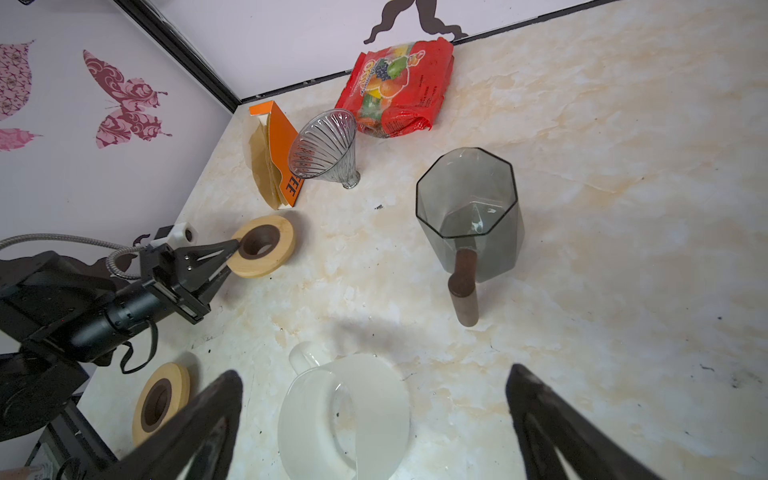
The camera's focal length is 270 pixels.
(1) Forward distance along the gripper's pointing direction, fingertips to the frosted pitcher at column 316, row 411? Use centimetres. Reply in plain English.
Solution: Something like 11.2 cm.
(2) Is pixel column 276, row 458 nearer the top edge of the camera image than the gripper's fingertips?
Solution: No.
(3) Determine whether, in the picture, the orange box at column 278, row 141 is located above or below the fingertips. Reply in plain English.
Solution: In the picture, the orange box at column 278, row 141 is above the fingertips.
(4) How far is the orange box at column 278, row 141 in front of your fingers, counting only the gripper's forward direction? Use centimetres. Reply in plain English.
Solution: 37.0 cm more.
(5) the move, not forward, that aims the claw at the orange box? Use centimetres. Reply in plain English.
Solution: Approximately 14.1 cm to the left and 1.1 cm up.
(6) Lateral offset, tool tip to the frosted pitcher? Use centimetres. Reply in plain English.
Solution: 5.7 cm to the left to line up with the frosted pitcher.
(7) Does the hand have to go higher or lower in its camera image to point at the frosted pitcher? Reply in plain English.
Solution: Down, in the image.
